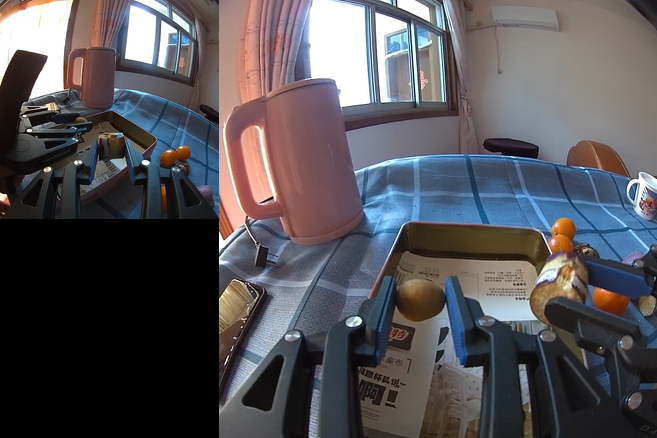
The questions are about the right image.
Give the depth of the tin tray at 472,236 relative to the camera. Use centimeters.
around 21.9 centimeters
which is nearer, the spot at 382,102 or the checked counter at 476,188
the checked counter at 476,188
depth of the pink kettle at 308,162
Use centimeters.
around 22.1 centimeters
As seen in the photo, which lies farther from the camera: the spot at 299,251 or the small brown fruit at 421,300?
the spot at 299,251
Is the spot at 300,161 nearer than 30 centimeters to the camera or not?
yes
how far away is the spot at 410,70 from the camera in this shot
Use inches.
around 57.9 inches
